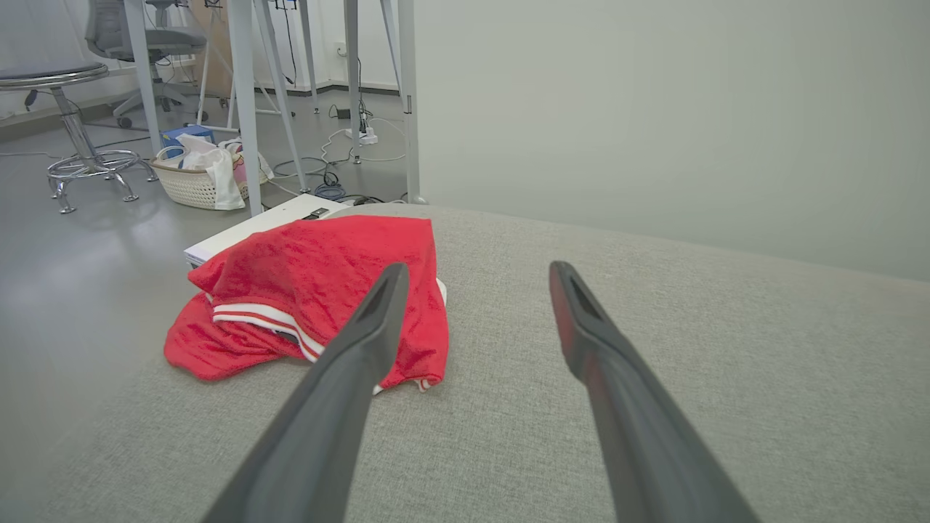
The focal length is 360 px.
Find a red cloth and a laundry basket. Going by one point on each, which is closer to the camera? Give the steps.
Red cloth: pixel (285, 284), depth: about 24.5 cm
Laundry basket: pixel (189, 186), depth: about 115.2 cm
Compare the depths: 24.5 < 115.2
Closer to the camera: red cloth
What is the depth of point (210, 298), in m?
0.305
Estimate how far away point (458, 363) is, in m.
0.266
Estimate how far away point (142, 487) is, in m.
0.197
